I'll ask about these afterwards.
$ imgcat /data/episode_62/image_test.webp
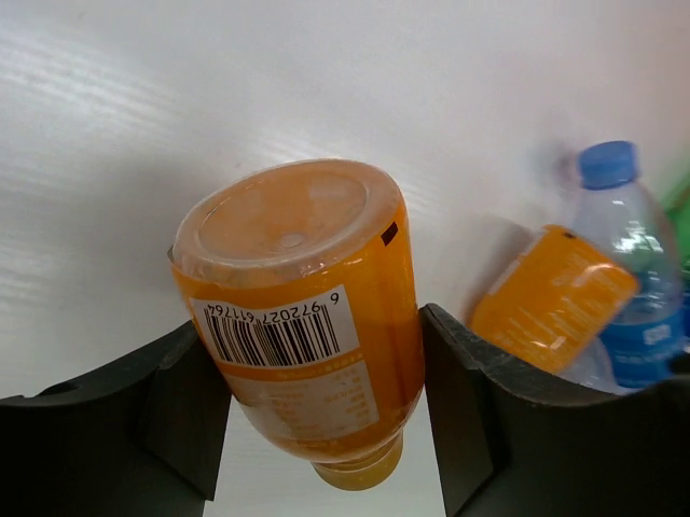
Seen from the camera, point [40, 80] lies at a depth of 6.0 in.
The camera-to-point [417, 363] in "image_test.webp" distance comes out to 4.8 in.
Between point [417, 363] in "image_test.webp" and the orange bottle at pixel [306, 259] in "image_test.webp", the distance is 2.1 in.
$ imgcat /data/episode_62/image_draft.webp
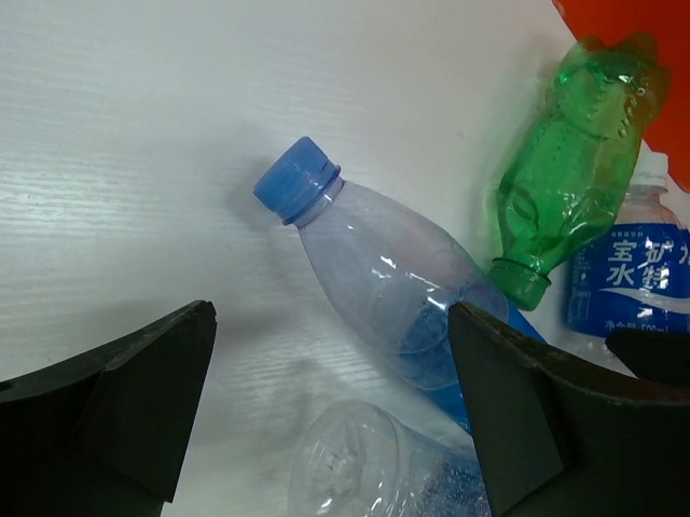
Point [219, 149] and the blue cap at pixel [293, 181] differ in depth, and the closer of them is the blue cap at pixel [293, 181].
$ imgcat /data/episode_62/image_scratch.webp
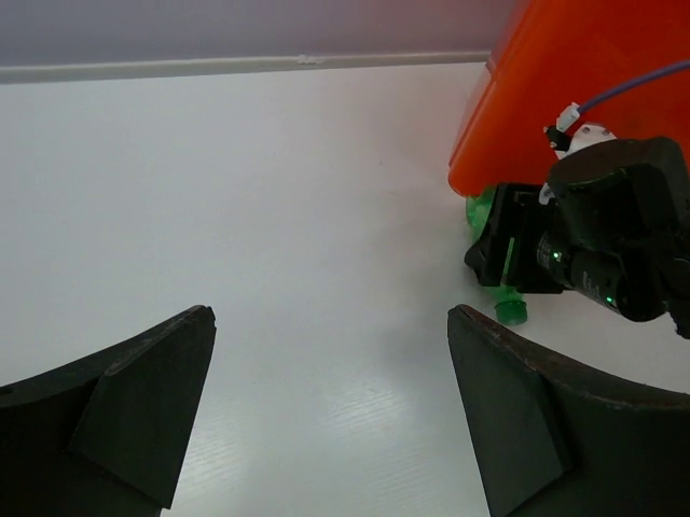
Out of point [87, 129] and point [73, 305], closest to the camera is point [73, 305].
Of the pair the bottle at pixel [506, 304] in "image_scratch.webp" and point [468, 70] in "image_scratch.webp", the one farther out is point [468, 70] in "image_scratch.webp".
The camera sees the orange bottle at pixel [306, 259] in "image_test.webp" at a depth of 3.5 in.
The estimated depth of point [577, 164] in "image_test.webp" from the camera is 10.5 in.
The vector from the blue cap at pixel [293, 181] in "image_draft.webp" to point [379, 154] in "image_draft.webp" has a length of 3.0 in.
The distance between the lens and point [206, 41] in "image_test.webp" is 6.8 in.
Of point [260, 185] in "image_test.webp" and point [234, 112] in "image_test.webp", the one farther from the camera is point [234, 112] in "image_test.webp".
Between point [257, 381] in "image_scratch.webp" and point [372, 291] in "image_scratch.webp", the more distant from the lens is point [372, 291] in "image_scratch.webp".
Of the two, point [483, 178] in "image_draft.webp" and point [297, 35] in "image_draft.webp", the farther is point [483, 178] in "image_draft.webp".
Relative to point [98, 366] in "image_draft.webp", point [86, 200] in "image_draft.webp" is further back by 2.9 in.
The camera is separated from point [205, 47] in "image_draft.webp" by 7.0 in.
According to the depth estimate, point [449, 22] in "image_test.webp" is 8.8 in from the camera.
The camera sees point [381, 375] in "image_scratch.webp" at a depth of 16.4 in.
